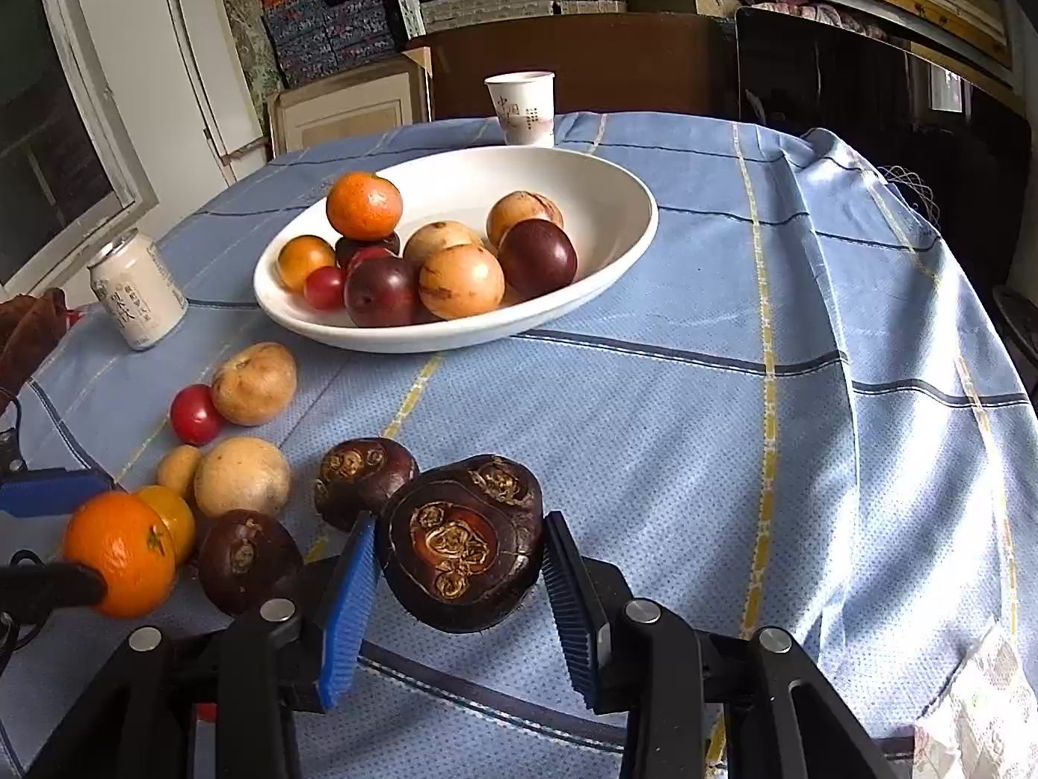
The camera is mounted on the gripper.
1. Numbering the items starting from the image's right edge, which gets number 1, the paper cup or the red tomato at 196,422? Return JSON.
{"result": "the paper cup"}
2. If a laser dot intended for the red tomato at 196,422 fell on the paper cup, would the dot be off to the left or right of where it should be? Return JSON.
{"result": "right"}
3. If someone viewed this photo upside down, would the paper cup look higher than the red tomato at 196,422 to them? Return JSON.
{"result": "no"}
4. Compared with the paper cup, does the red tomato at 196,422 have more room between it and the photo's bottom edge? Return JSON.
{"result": "no"}
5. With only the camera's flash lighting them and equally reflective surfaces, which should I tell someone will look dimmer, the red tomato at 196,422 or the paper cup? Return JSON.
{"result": "the paper cup"}
